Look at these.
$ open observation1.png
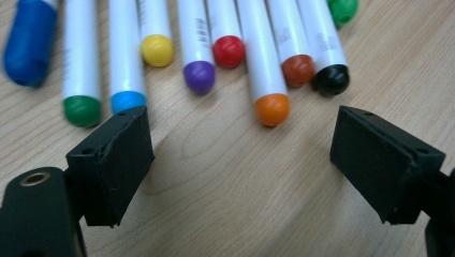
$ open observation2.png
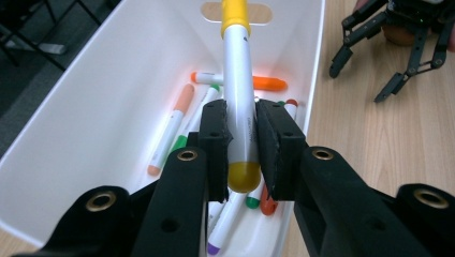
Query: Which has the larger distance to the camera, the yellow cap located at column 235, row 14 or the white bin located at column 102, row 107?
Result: The white bin.
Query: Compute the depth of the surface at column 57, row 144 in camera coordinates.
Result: 0.182 metres.
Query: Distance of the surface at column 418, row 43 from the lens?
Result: 0.250 metres.
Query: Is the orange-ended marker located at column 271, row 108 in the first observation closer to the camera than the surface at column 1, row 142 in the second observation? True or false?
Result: True.
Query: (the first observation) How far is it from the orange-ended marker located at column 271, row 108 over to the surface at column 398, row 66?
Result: 0.079 metres.
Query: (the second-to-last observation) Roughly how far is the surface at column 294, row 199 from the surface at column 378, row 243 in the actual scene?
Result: 0.034 metres.
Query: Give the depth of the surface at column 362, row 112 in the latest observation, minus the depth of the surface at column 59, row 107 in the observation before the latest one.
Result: 0.177 metres.
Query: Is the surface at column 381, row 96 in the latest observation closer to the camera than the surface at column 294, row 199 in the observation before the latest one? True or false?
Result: False.
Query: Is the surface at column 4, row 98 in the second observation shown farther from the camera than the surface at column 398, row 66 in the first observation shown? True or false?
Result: True.
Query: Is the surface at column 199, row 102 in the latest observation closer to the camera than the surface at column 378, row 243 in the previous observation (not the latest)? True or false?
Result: False.
